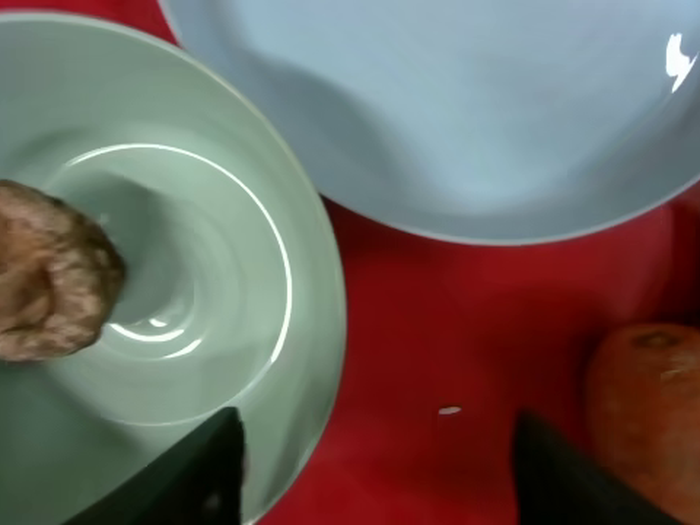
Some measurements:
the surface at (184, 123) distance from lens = 12.5 centimeters
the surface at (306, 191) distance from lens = 9.5 centimeters
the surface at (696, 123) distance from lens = 13.1 centimeters
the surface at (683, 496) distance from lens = 11.6 centimeters
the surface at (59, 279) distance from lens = 11.5 centimeters
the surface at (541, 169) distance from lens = 14.0 centimeters
